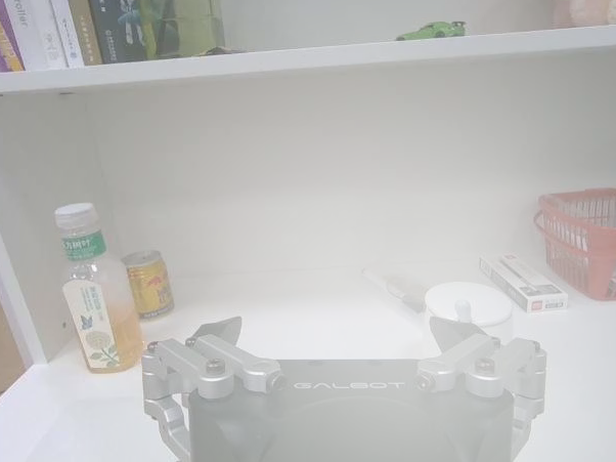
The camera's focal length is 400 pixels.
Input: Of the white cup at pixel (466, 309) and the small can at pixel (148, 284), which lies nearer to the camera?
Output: the white cup
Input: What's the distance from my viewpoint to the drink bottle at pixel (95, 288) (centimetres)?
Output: 45.4 cm
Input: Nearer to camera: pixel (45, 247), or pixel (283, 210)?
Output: pixel (45, 247)
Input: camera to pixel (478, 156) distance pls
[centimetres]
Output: 65.6 cm
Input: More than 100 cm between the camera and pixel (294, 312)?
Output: no
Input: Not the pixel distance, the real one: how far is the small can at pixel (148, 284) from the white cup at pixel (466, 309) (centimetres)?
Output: 43.5 cm
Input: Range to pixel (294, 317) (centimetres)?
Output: 58.8 cm
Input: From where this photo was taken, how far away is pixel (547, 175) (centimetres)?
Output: 66.5 cm
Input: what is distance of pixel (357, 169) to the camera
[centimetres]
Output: 67.0 cm
